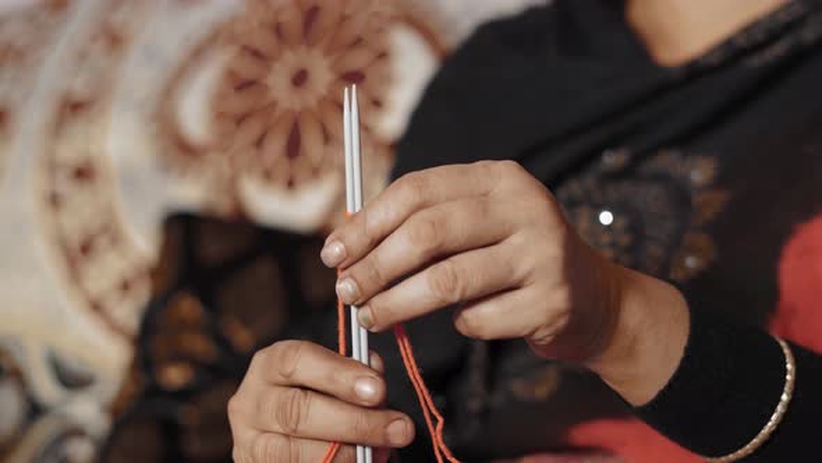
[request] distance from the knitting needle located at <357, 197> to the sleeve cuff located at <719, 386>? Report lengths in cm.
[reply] ~19.7 centimetres
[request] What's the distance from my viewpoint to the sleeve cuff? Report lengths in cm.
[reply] ~52.0 centimetres
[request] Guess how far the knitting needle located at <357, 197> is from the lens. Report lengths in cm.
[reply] ~46.8 centimetres
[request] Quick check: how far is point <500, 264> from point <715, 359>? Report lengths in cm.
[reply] ~12.6 centimetres
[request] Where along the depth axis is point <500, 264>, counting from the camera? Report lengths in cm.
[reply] ~46.5 centimetres
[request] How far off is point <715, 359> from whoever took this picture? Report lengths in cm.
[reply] ~51.7 centimetres
